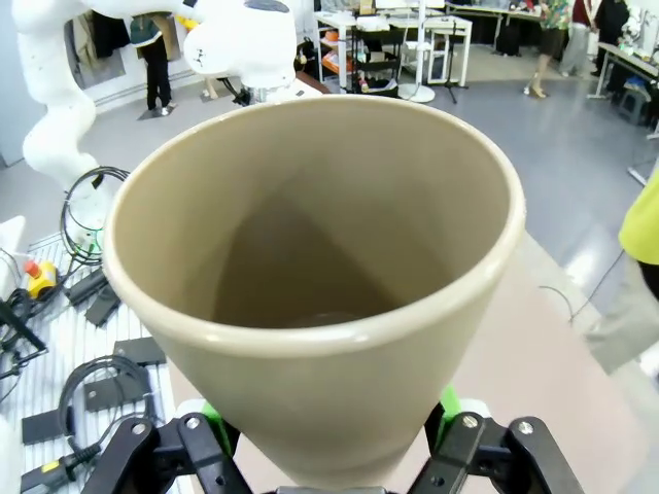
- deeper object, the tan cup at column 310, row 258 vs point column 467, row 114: Point column 467, row 114.
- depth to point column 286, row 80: 0.5 metres.
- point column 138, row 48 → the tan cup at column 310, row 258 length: 3.6 metres.
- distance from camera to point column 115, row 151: 2.7 metres.
